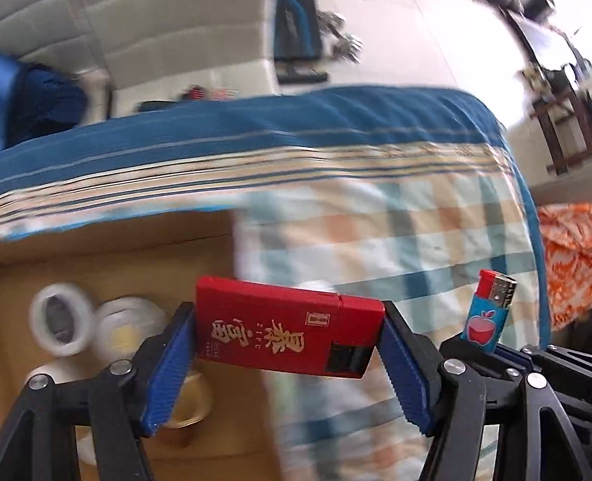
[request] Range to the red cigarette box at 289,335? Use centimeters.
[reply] Estimated at 10.3 centimeters.
